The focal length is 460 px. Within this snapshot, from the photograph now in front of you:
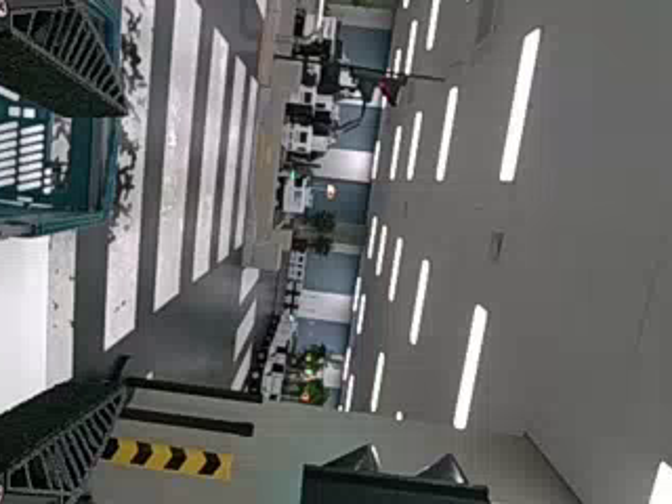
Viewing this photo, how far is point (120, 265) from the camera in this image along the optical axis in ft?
8.292

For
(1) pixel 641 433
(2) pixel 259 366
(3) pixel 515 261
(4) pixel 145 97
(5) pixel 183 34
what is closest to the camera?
(1) pixel 641 433

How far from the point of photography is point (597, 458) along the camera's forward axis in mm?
2503

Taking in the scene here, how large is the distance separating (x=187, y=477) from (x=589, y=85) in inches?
134.88

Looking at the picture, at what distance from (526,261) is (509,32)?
2.486 metres

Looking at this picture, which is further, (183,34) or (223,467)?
(183,34)

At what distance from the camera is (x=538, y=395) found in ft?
10.358

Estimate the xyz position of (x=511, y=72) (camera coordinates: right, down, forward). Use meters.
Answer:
(1.638, -1.694, 4.405)

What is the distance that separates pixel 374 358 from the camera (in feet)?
32.306

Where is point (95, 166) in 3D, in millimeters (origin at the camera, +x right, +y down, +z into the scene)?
(-236, -84, 427)

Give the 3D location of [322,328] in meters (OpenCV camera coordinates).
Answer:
(-0.464, 2.430, 14.474)

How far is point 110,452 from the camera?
2393mm

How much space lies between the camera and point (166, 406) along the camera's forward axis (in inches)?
119.23

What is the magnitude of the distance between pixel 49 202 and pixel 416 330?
654.6 centimetres

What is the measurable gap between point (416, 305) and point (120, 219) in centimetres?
515.6

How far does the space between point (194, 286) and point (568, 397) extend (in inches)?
120.61

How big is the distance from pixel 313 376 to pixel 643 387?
9683 mm

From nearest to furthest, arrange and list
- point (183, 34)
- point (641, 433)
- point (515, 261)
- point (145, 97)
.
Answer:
point (641, 433)
point (145, 97)
point (183, 34)
point (515, 261)

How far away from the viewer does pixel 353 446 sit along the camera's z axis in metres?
2.803

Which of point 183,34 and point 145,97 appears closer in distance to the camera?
point 145,97

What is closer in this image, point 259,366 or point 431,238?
point 431,238

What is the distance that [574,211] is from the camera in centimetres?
303.4

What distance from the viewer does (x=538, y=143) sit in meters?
3.649
